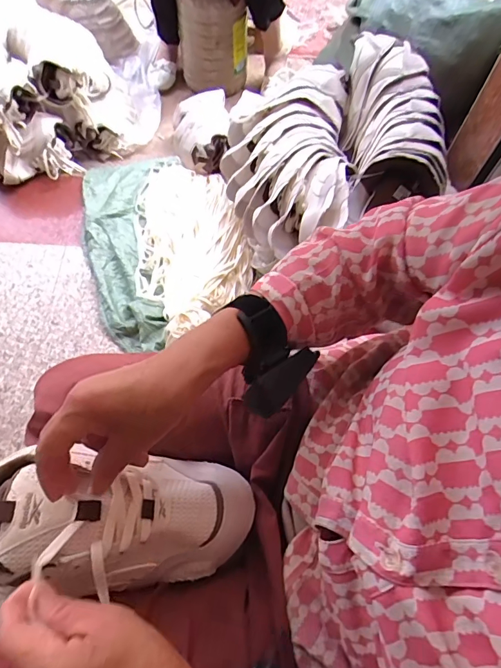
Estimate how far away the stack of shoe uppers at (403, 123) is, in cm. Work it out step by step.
Edges: (385, 34), (407, 190)
True size ~ 31.0 cm
Size in the image = sqrt((407 - 385)**2 + (190 - 34)**2) = 158 px
Focal length ~ 420 px
Depth = focal length * true size / size in the image = 420 * 31.0 / 158 = 82.4 cm
